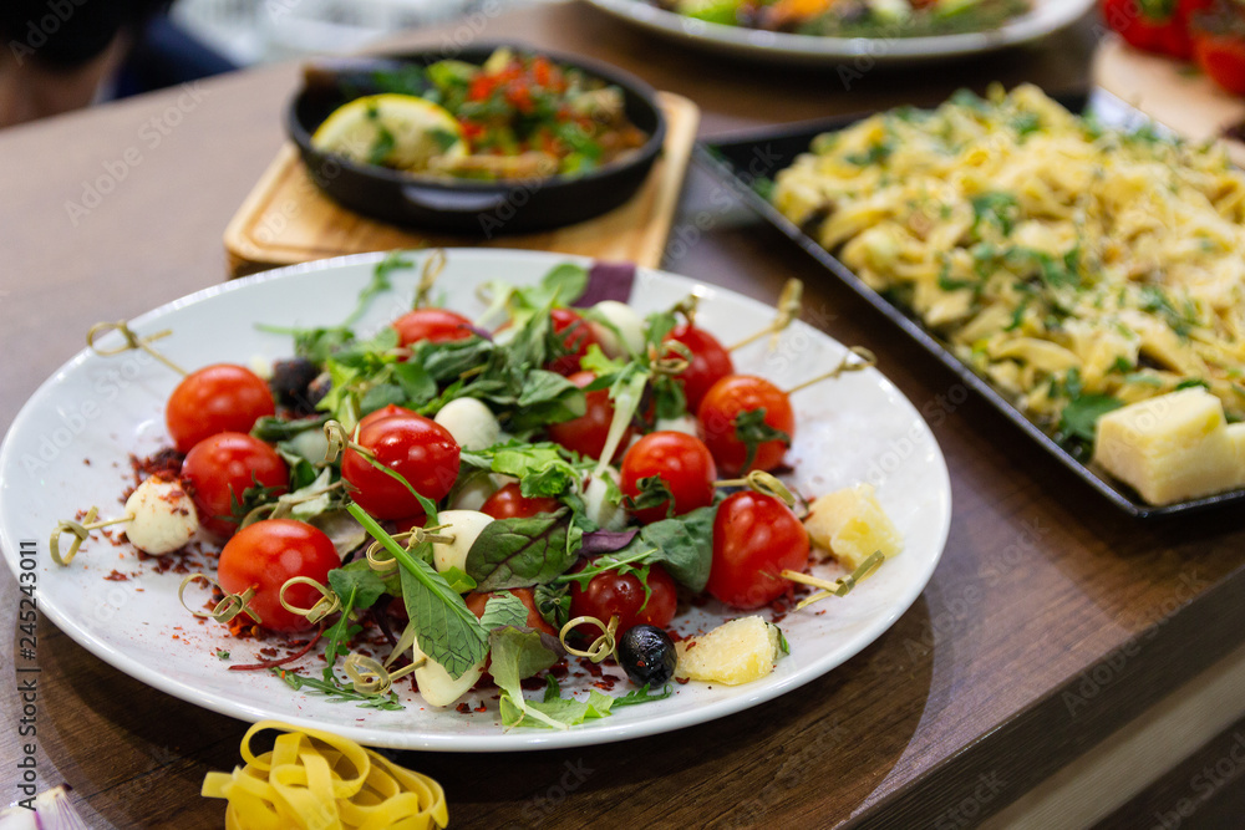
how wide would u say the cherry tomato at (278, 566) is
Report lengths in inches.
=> around 1.3 in
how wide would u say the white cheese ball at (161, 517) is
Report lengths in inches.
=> around 0.9 in
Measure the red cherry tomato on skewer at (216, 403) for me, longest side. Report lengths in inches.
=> around 1.4 in
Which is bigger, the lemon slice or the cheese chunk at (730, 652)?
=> the lemon slice
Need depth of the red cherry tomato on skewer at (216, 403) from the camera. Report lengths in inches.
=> around 19.2 in
